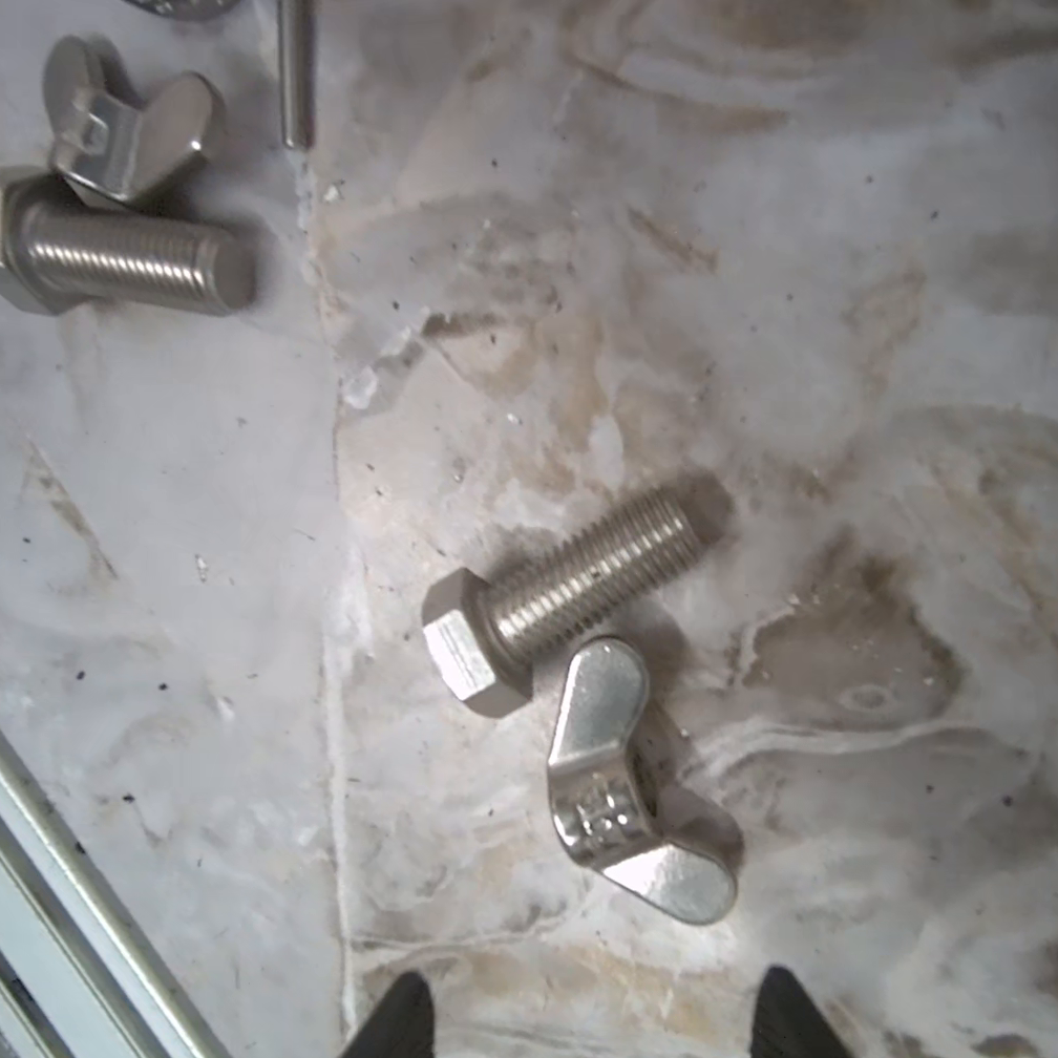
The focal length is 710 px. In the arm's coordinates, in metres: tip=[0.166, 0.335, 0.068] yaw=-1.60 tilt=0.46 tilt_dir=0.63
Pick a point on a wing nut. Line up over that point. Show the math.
Wing nut: pixel (621, 787)
Where the gripper would land: (650, 868)
Error right in the image ≈ -0.004 m
Error up in the image ≈ 0.017 m
Image right, in the arm's axes = (cos(yaw), sin(yaw)) = (cos(-1.60), sin(-1.60)) = (-0.029, -1.000)
Image up, in the arm's axes = (-sin(yaw), cos(yaw)) = (1.000, -0.029)
Move = error right × image right + error up × image up = -0.004 × (-0.029, -1.000) + 0.017 × (1.000, -0.029) = (0.017, 0.004) m
Goal = tip + move = (0.166, 0.335) + (0.017, 0.004) = (0.183, 0.339) m
Distance to move = √(0.017² + 0.004²) = 0.017 m
Lined up before moving (within 0.02 m)? 0.017 < 0.02, so yes
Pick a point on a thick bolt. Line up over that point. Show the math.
Thick bolt: pixel (561, 591)
Where the gripper would land: (650, 868)
Error right in the image ≈ -0.014 m
Error up in the image ≈ 0.050 m
Image right, in the arm's axes = (cos(yaw), sin(yaw)) = (cos(-1.60), sin(-1.60)) = (-0.029, -1.000)
Image up, in the arm's axes = (-sin(yaw), cos(yaw)) = (1.000, -0.029)
Move = error right × image right + error up × image up = -0.014 × (-0.029, -1.000) + 0.050 × (1.000, -0.029) = (0.050, 0.013) m
Goal = tip + move = (0.166, 0.335) + (0.050, 0.013) = (0.216, 0.348) m
Distance to move = √(0.050² + 0.013²) = 0.052 m
Lined up before moving (within 0.02 m)? 0.052 ≥ 0.02, so no
